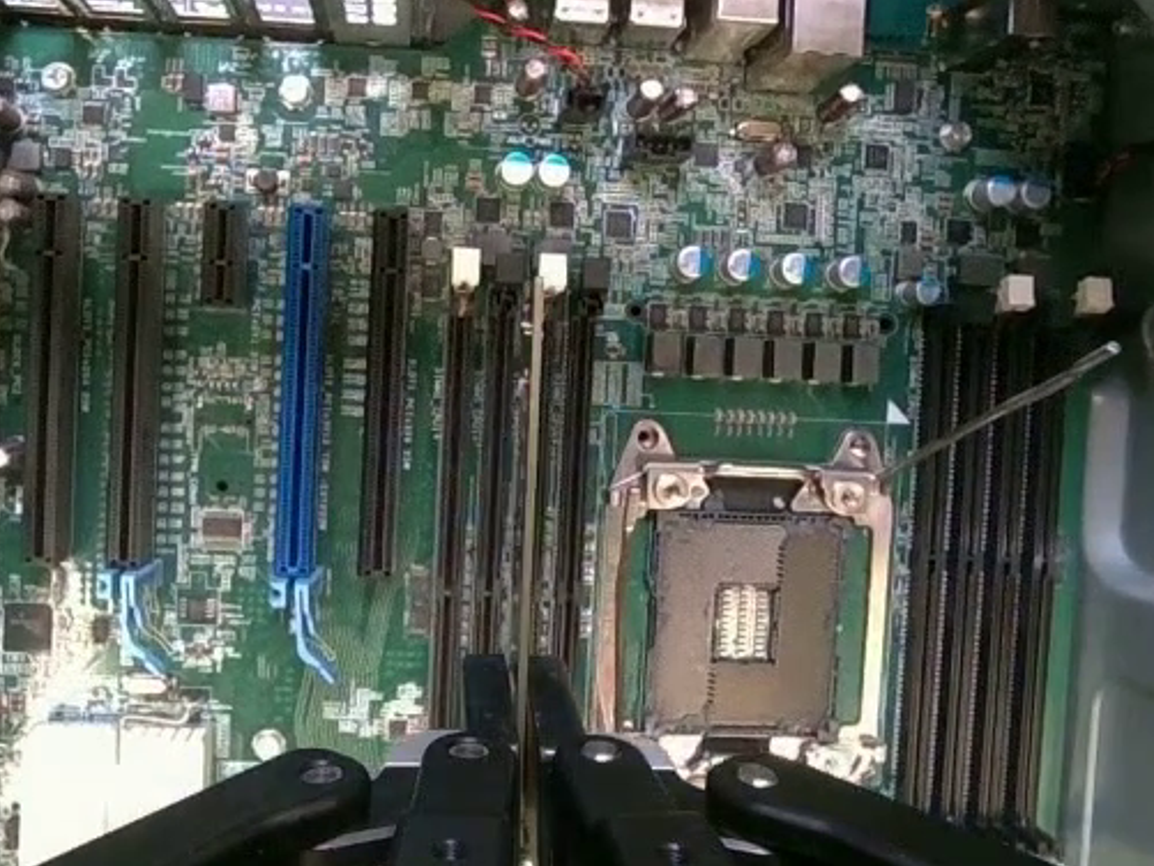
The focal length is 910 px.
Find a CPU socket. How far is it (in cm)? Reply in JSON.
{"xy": [749, 616], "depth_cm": 23.4}
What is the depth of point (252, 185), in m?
0.226
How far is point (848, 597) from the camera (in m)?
0.237
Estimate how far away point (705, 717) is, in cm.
23.3
